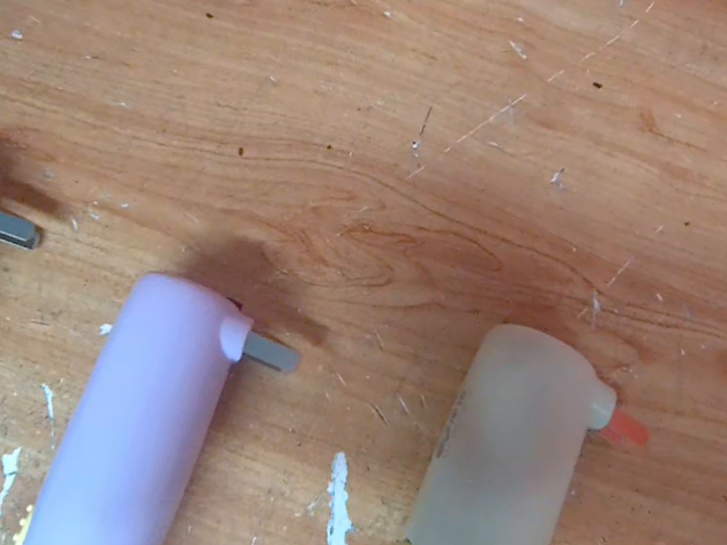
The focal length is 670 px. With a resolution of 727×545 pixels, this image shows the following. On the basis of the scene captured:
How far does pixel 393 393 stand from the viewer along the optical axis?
22.3 centimetres

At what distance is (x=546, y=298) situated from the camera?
0.761 feet

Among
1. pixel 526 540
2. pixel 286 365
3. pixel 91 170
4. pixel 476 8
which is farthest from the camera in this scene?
pixel 476 8

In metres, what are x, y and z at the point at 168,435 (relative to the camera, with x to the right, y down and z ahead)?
(-0.054, 0.041, 0.188)

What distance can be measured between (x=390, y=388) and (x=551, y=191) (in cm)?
8.7

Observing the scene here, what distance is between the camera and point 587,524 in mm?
217

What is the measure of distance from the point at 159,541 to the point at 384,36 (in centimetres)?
17.7

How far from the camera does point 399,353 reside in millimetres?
226

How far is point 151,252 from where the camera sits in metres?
0.228

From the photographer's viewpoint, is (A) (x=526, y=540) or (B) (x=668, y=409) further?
(B) (x=668, y=409)

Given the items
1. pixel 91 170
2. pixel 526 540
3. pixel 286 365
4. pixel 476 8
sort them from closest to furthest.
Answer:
pixel 526 540 < pixel 286 365 < pixel 91 170 < pixel 476 8

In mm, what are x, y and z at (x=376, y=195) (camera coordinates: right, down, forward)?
(4, -26, 237)

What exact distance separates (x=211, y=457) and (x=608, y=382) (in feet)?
0.431

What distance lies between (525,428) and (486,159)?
0.310 feet

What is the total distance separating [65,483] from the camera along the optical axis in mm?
180

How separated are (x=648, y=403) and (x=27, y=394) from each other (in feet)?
0.663

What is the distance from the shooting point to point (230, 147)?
0.238m

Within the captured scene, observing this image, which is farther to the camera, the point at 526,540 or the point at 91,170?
the point at 91,170

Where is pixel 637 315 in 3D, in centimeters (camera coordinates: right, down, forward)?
(9.3, 1.3, 23.2)

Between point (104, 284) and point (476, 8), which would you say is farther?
point (476, 8)

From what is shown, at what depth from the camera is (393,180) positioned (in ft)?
0.781

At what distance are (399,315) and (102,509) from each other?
104 millimetres

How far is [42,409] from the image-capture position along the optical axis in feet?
0.709
